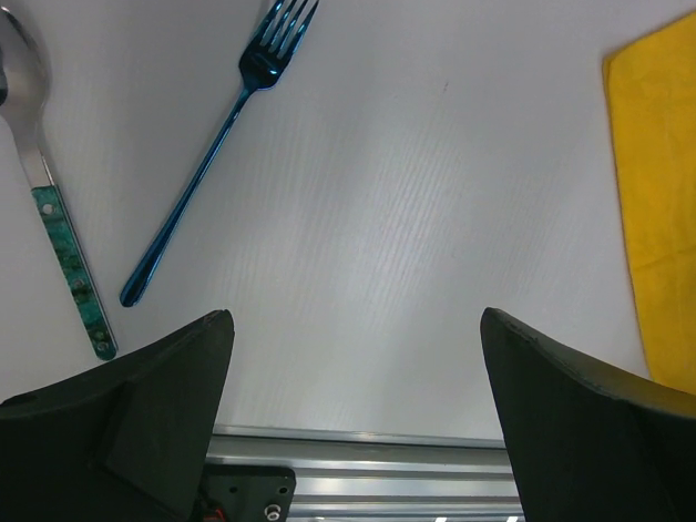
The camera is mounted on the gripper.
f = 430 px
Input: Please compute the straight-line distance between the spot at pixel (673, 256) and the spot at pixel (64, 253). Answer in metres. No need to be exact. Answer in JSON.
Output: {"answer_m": 0.46}
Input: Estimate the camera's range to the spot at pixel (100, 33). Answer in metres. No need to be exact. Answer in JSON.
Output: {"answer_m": 0.22}
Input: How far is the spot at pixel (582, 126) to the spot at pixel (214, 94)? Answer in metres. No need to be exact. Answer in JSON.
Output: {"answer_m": 0.25}
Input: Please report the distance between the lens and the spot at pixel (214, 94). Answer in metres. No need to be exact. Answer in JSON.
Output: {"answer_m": 0.25}
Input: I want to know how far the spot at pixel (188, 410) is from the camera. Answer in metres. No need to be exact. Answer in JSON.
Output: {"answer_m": 0.11}
